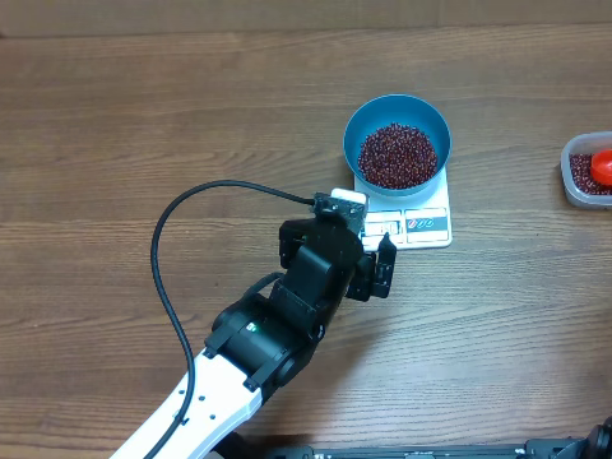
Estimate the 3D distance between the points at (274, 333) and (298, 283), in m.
0.050
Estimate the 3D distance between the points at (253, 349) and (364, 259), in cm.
18.7
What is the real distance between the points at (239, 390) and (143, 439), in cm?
8.0
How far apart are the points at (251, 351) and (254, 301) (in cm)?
6.5
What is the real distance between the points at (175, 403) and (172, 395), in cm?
0.8
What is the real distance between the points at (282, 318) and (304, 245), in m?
0.084
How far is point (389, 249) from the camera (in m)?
0.676
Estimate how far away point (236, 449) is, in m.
0.688
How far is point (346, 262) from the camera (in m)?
0.539
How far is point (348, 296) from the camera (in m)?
0.686
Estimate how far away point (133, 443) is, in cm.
45.3
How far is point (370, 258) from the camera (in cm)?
65.5
